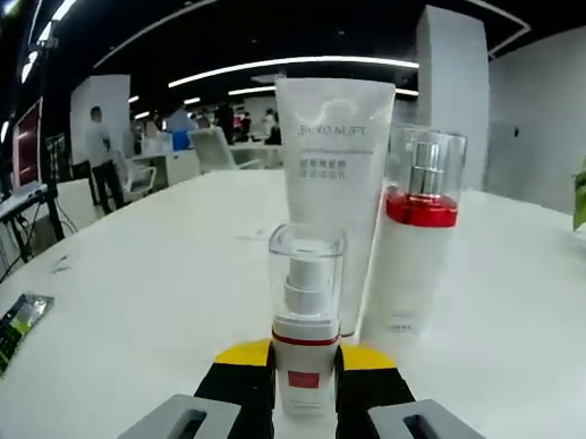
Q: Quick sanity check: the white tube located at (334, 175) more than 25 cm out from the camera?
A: no
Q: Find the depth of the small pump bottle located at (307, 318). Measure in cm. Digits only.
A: 8.6
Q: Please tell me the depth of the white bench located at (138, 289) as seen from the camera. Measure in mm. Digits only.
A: 238
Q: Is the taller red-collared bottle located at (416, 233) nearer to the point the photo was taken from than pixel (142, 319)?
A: yes
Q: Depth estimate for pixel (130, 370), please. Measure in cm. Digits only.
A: 13.4
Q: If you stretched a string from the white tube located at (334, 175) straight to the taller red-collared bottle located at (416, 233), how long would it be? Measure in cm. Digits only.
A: 4.8
